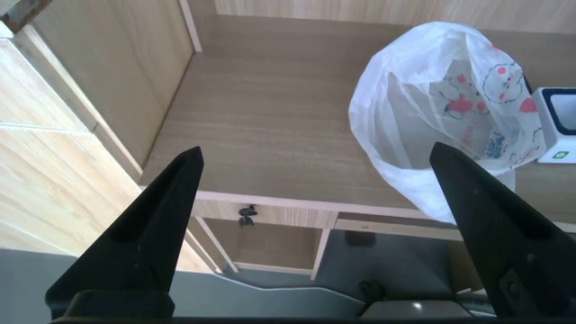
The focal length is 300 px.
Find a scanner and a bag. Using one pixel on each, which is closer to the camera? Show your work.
Scanner: pixel (561, 126), depth: about 44.7 cm
Bag: pixel (446, 117), depth: about 52.5 cm
Comparison: 44.7 < 52.5
Answer: scanner
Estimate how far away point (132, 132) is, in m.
0.43
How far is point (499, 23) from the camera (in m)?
0.66
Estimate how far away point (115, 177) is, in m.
0.45
